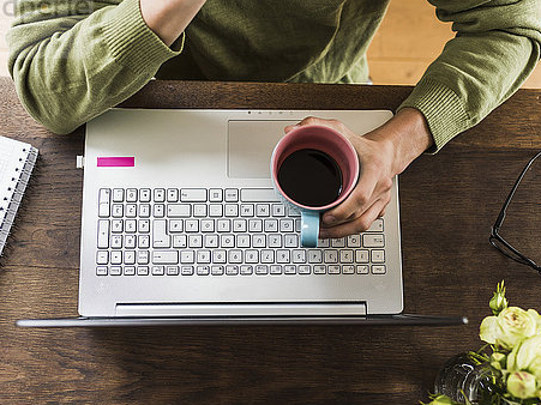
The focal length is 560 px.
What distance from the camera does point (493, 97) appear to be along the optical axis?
0.79 meters

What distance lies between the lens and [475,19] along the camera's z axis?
801 mm

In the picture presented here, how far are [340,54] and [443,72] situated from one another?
271 mm

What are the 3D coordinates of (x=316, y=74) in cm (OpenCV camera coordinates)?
(8, -23, 104)

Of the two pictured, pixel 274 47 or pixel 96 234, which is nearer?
pixel 96 234

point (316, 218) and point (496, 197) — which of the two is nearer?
point (316, 218)

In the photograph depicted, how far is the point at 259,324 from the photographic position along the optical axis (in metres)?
0.72

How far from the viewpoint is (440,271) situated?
792 millimetres

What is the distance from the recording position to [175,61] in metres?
0.98

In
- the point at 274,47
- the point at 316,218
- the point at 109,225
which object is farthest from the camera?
the point at 274,47

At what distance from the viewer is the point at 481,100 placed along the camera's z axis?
0.78 m

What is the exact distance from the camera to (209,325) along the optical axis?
732 mm

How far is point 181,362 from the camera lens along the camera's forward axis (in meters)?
0.75

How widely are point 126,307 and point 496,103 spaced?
1.92 feet

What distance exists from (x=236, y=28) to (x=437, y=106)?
32cm

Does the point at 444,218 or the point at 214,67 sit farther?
the point at 214,67

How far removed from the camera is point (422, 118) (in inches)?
31.0

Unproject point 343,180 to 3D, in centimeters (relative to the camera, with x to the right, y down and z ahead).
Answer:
(9, -3, 70)

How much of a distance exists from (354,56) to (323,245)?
0.44 metres

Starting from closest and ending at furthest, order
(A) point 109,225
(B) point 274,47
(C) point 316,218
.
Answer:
(C) point 316,218 < (A) point 109,225 < (B) point 274,47

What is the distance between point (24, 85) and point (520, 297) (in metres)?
0.73

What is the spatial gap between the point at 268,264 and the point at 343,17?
448 millimetres

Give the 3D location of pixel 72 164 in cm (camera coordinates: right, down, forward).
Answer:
(-28, -5, 80)
